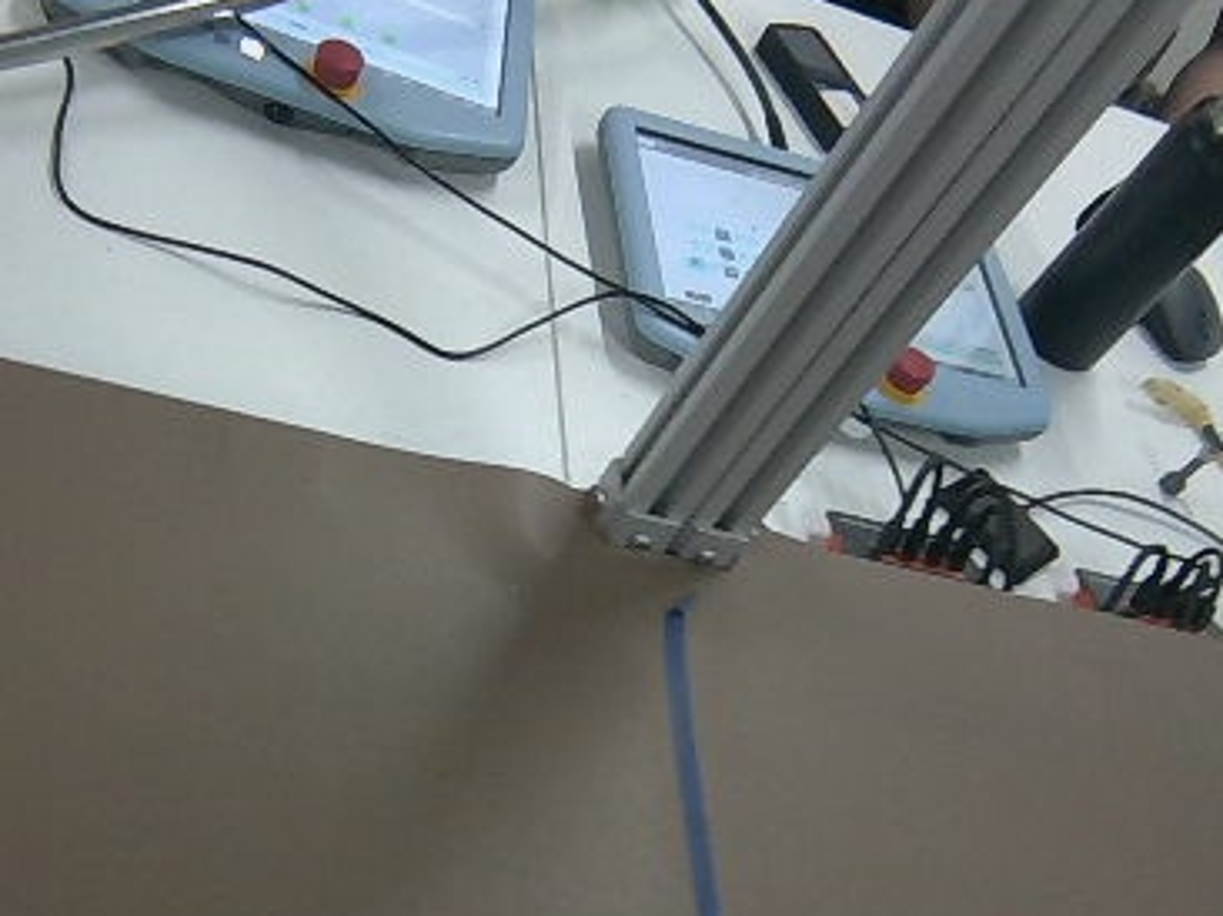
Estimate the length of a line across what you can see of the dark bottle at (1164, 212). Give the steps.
Actual span ≈ 6.7 cm
Edge pixels: (1128, 177), (1202, 249)
Span in pixels = sqrt((1202 - 1128)^2 + (249 - 177)^2) = 103 px
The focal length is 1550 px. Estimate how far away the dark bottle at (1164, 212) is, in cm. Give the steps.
Distance = focal length * actual span / span in pixels = 1550 * 6.7 / 103 = 100.8 cm
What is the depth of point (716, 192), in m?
1.01
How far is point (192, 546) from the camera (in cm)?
60.3
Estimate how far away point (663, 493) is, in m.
0.66
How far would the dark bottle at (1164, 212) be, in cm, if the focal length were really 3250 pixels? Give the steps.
Distance = focal length * actual span / span in pixels = 3250 * 6.7 / 103 = 211.4 cm
